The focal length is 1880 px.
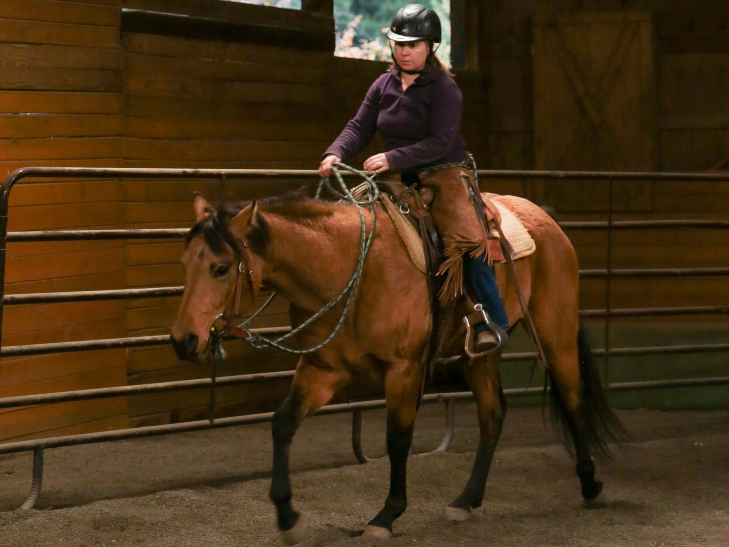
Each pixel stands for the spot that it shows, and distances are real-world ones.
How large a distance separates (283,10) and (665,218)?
3810 millimetres

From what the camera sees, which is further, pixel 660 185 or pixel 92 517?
pixel 660 185

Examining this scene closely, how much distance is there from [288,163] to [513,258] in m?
5.25

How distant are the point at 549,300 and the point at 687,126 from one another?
7.07 metres

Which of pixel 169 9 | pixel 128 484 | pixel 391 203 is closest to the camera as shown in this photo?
pixel 391 203

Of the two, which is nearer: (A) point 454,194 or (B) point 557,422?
(A) point 454,194

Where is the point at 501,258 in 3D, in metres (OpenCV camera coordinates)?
(0.57, -0.06, 7.83)

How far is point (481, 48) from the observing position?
637 inches

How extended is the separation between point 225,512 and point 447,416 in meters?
2.95

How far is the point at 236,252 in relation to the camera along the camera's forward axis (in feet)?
20.2

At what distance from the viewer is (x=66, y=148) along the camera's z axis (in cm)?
1044

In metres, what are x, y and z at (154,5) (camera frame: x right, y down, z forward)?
(-1.25, -1.60, 11.17)

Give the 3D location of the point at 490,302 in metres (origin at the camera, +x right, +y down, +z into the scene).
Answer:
(0.51, 0.12, 7.54)

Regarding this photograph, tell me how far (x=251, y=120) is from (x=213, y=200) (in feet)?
2.69

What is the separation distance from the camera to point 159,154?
1144 cm

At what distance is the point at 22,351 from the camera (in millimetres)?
7732

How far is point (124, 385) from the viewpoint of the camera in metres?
10.3

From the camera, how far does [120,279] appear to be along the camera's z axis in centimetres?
1106

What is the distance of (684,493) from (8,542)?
11.2 feet

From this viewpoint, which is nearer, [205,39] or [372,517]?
[372,517]

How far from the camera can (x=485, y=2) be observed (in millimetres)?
16058

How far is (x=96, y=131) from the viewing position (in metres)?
10.7

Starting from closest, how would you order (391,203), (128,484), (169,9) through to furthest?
1. (391,203)
2. (128,484)
3. (169,9)
